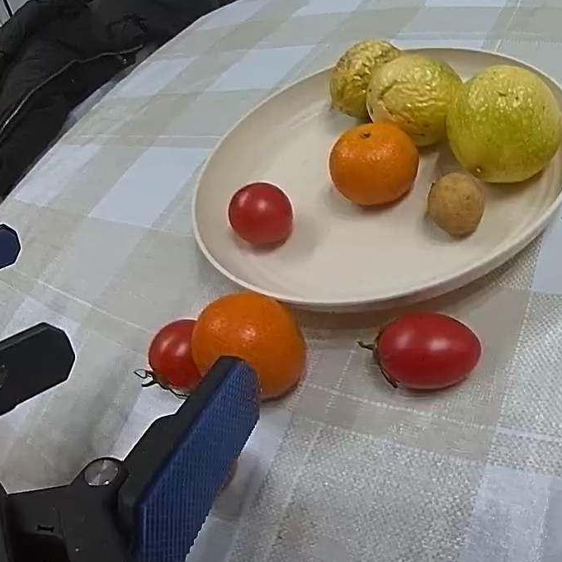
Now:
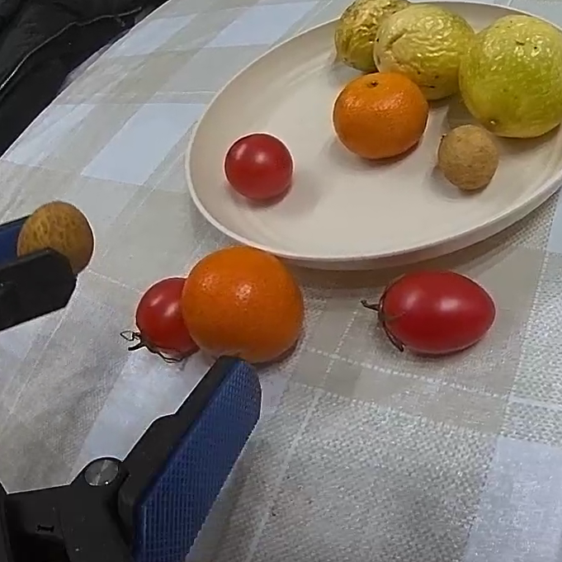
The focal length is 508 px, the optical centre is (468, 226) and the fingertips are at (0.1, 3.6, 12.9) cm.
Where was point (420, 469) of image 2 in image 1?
[414, 494]
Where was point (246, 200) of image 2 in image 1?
[249, 245]
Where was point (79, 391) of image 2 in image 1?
[91, 419]
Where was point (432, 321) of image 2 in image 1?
[424, 359]
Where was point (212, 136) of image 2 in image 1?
[216, 183]
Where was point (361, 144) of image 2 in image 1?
[356, 191]
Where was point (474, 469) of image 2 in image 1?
[463, 495]
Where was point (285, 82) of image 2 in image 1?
[284, 129]
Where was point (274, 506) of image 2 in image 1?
[280, 529]
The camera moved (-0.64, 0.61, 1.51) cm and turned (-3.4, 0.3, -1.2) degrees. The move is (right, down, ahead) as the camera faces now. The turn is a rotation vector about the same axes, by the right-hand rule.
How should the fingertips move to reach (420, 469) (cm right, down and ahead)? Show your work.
Match in image 1: (414, 494)
Lens distortion: too large to triangulate
Depth ≈ 16.1 cm
Right of the camera ≈ -1.6 cm
Down from the camera ≈ 8.4 cm
Offset = (right, down, depth) − fingertips = (-1.6, 8.4, 16.1) − (0.1, 3.6, 12.9) = (-1.7, 4.8, 3.2) cm
Is that point where the fingertips would close? no
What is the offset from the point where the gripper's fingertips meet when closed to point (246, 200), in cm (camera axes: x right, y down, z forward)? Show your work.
Match in image 1: (249, 245)
Lens distortion: too large to triangulate
Depth ≈ 24.9 cm
Right of the camera ≈ -11.7 cm
Down from the camera ≈ -1.4 cm
Offset = (right, down, depth) − fingertips = (-11.7, -1.4, 24.9) − (0.1, 3.6, 12.9) = (-11.8, -5.0, 12.0) cm
Is that point where the fingertips would close? no
